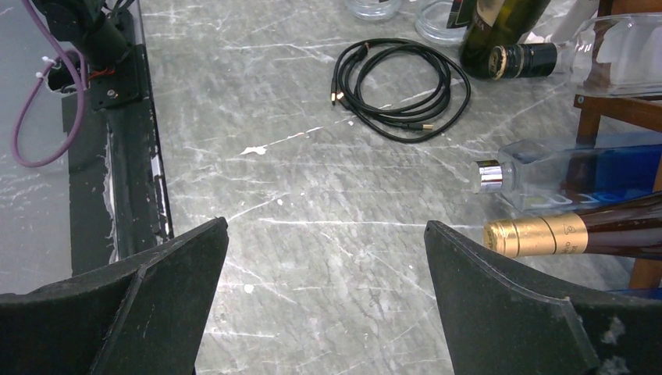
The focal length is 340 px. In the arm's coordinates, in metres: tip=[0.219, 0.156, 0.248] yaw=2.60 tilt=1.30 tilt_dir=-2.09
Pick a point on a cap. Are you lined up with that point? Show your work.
Cap: pixel (485, 168)
Where the gripper would land if it went straight down: (344, 295)
Error right in the picture ≈ 0.141 m
Error up in the picture ≈ 0.108 m
Picture right, in the arm's axes = (cos(yaw), sin(yaw)) = (cos(2.60), sin(2.60)) = (-0.857, 0.516)
Picture up, in the arm's axes = (-sin(yaw), cos(yaw)) = (-0.516, -0.857)
Move = error right × picture right + error up × picture up = 0.141 × (-0.857, 0.516) + 0.108 × (-0.516, -0.857) = (-0.177, -0.020) m
New position = tip + move = (0.219, 0.156) + (-0.177, -0.020) = (0.042, 0.136) m
Distance to move = √((-0.177)² + (-0.020)²) = 0.178 m
Lined up (within 0.02 m)? 0.178 ≥ 0.02, so no
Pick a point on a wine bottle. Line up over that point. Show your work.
Wine bottle: pixel (504, 17)
Where the gripper would land if it went straight down: (344, 295)
Error right in the picture ≈ 0.187 m
Error up in the picture ≈ 0.287 m
Picture right, in the arm's axes = (cos(yaw), sin(yaw)) = (cos(2.60), sin(2.60)) = (-0.857, 0.516)
Picture up, in the arm's axes = (-sin(yaw), cos(yaw)) = (-0.516, -0.857)
Move = error right × picture right + error up × picture up = 0.187 × (-0.857, 0.516) + 0.287 × (-0.516, -0.857) = (-0.308, -0.149) m
New position = tip + move = (0.219, 0.156) + (-0.308, -0.149) = (-0.089, 0.007) m
Distance to move = √((-0.308)² + (-0.149)²) = 0.342 m
Lined up before the move (within 0.02 m)? 0.342 ≥ 0.02, so no
